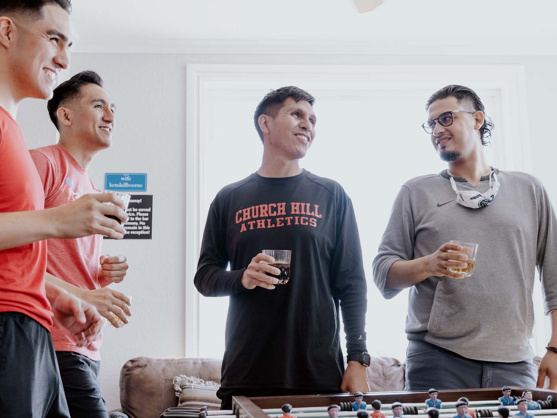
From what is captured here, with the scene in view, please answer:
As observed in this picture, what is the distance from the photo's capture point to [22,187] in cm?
121

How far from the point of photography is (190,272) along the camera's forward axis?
3617 mm

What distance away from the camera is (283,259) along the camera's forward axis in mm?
1623

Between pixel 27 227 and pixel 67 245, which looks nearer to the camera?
pixel 27 227

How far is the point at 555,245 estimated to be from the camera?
1.90 meters

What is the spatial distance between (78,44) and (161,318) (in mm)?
2045

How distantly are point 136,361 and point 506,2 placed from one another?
10.8ft

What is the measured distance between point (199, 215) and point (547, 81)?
2815mm

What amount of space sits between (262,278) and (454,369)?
2.32 ft

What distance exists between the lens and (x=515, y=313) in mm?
1784

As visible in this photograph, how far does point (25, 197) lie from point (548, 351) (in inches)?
67.5

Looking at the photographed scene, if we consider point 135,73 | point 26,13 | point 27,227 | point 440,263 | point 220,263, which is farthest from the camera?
point 135,73

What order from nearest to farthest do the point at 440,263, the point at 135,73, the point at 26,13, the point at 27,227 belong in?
the point at 27,227 → the point at 26,13 → the point at 440,263 → the point at 135,73

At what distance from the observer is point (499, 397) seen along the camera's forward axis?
54.0 inches

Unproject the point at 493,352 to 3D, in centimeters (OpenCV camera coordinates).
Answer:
(70, 47, 171)

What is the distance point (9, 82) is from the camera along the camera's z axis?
129 cm

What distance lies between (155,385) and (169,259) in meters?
0.85

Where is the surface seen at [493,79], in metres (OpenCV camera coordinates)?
(1.62, -0.98, 3.97)

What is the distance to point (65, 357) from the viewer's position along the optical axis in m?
1.72

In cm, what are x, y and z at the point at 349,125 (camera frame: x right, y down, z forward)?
(55, -65, 410)

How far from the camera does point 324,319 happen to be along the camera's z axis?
175 centimetres

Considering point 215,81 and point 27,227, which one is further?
point 215,81

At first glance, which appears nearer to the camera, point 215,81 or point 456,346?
point 456,346
